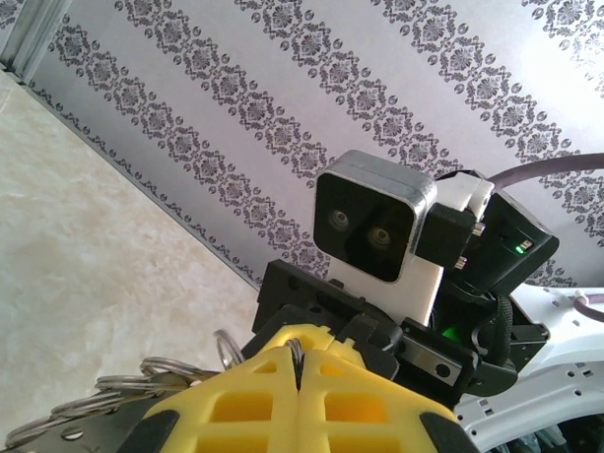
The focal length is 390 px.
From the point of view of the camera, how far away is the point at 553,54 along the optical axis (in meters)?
0.56

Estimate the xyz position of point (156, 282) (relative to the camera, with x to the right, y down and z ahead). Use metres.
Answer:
(-0.192, 0.073, 0.505)

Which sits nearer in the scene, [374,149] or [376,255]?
[376,255]

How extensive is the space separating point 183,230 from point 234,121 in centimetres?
20.1

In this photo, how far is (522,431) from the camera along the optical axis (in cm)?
39.9

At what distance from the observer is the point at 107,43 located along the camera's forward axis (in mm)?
631

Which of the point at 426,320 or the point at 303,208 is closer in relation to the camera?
the point at 426,320

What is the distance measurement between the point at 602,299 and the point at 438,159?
1.142 feet

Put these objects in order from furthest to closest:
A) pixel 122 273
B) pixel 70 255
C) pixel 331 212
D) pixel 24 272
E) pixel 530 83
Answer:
1. pixel 530 83
2. pixel 122 273
3. pixel 70 255
4. pixel 24 272
5. pixel 331 212

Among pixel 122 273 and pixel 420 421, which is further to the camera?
pixel 122 273

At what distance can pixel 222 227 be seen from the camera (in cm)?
72.6

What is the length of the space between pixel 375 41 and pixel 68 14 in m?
0.50

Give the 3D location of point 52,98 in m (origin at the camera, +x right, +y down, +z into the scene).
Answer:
(-0.444, -0.227, 0.677)

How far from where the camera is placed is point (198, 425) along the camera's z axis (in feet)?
0.20

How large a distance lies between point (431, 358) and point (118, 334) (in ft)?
1.18

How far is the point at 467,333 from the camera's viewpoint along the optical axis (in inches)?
9.87

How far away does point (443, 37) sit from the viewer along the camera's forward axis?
1.856 ft

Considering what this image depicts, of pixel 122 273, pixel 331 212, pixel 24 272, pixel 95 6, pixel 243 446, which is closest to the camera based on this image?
pixel 243 446

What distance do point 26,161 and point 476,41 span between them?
0.64 metres

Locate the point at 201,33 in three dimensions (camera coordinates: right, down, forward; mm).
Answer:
(-159, -304, 607)

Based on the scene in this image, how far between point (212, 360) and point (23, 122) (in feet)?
1.39

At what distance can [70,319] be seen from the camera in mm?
386

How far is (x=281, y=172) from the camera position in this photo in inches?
26.47
